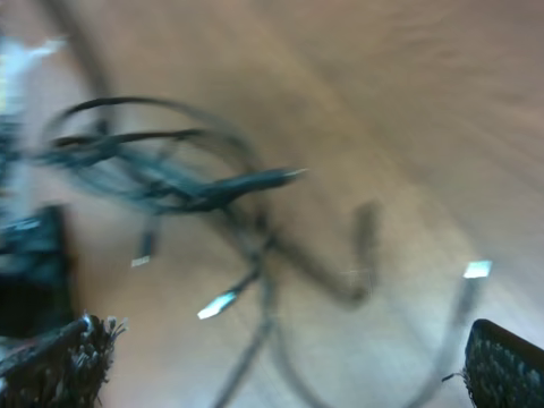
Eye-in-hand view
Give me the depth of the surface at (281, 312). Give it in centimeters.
32.5 centimeters
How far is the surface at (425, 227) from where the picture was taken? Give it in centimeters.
30.4 centimeters
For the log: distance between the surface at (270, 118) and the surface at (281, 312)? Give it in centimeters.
21.9 centimeters
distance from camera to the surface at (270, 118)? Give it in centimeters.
42.5 centimeters
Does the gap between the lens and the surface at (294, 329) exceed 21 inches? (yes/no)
No
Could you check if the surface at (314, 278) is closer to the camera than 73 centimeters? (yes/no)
Yes
